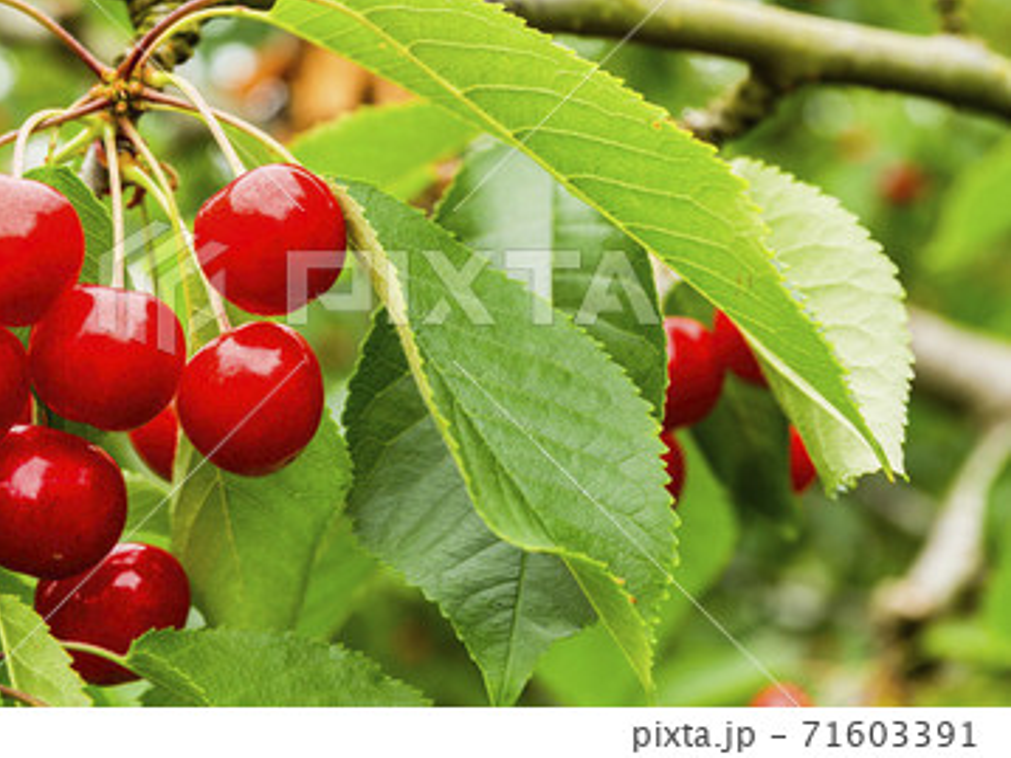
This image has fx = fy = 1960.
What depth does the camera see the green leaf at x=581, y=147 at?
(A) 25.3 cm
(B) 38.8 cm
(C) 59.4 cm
(A) 25.3 cm
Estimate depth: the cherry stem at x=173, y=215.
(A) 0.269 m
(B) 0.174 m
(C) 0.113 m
(A) 0.269 m
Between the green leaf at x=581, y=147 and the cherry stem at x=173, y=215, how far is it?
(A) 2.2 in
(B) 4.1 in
(A) 2.2 in
